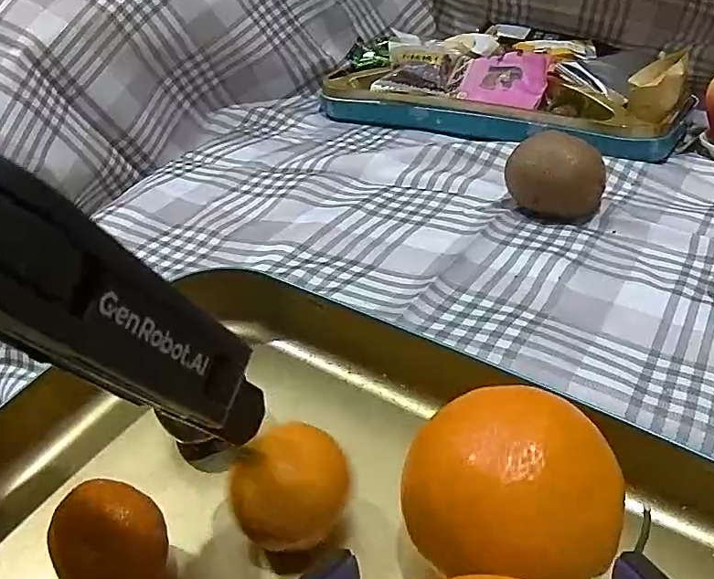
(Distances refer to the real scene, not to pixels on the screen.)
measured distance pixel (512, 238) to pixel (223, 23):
33.2 cm
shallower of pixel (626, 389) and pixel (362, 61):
pixel (626, 389)
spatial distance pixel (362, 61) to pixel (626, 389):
43.3 cm
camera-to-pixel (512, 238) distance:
37.6 cm
